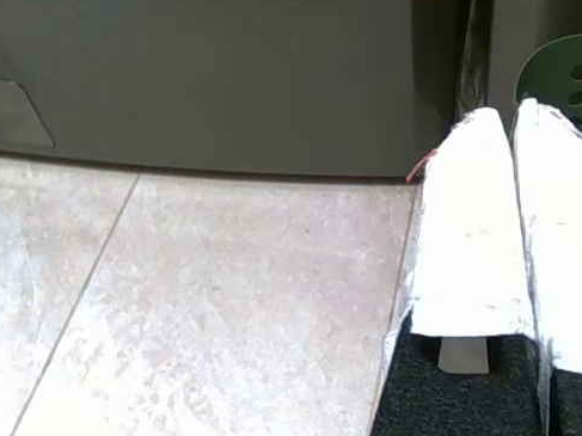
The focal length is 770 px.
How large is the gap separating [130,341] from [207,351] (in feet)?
0.271

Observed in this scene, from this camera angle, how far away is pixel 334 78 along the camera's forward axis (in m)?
0.790

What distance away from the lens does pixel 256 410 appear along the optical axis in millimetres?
796

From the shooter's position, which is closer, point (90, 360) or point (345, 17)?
point (345, 17)

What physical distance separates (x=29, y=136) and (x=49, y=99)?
8.9cm

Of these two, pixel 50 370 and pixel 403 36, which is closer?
pixel 403 36

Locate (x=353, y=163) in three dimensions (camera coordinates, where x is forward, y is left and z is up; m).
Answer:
(0.893, -0.076, 0.064)

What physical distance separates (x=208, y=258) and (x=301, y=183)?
14.3 centimetres

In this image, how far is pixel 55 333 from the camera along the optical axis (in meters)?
0.881

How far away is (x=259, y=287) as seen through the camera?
879 millimetres

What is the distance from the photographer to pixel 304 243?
90.5cm

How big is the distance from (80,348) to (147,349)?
0.069 meters

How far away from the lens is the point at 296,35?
29.54 inches

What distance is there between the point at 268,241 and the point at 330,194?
0.096 m

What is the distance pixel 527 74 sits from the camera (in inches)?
23.74

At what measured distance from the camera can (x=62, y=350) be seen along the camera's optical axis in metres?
0.869

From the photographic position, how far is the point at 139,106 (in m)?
0.885

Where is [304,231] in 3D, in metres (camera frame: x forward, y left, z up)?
(0.913, -0.021, -0.014)

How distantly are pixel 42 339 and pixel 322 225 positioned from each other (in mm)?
316

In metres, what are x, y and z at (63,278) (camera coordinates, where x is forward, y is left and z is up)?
(0.921, 0.240, -0.065)

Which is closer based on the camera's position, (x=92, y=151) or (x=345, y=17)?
(x=345, y=17)
